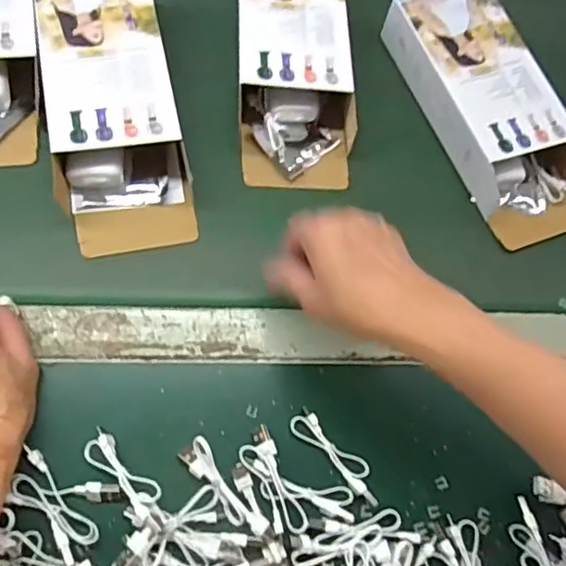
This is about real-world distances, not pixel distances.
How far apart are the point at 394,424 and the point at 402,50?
34.8 centimetres

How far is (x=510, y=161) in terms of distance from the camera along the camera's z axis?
1.665 ft

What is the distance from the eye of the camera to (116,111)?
0.434 metres

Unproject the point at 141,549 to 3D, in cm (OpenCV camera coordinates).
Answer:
(-8.6, 16.2, 34.7)

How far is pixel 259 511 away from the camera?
0.385m

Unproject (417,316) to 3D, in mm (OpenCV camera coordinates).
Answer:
(75, 19, 323)

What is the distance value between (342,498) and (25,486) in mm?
211

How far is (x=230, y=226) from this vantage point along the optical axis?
1.536ft

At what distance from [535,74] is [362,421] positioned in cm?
34.6

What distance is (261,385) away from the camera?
42.0 cm

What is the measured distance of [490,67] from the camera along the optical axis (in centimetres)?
51.3

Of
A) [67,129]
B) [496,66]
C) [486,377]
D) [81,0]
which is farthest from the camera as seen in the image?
[496,66]

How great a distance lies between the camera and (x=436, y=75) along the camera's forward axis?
508mm

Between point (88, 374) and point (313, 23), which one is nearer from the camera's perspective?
point (88, 374)

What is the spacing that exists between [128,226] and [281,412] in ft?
0.627

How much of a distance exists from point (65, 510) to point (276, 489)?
137mm

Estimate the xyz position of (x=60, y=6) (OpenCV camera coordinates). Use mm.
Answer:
(-183, -228, 458)

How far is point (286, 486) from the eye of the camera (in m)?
0.391

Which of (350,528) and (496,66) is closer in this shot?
(350,528)

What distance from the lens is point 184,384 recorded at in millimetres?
411

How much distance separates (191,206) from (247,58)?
0.134 metres

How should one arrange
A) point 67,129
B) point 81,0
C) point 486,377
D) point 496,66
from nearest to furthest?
point 486,377 → point 67,129 → point 81,0 → point 496,66
